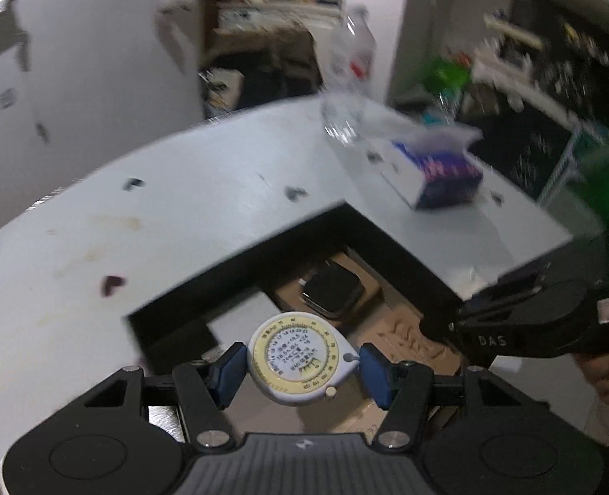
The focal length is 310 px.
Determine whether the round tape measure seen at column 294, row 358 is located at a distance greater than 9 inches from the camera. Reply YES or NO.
NO
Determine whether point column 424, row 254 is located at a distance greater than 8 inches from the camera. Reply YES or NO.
YES
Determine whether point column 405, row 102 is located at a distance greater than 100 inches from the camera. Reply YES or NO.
NO
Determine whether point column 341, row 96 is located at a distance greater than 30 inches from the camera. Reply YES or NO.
NO
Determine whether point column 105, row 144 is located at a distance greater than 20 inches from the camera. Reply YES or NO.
YES
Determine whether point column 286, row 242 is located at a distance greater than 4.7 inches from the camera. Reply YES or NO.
YES
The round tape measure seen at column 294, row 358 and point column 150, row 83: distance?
about 41.8 inches
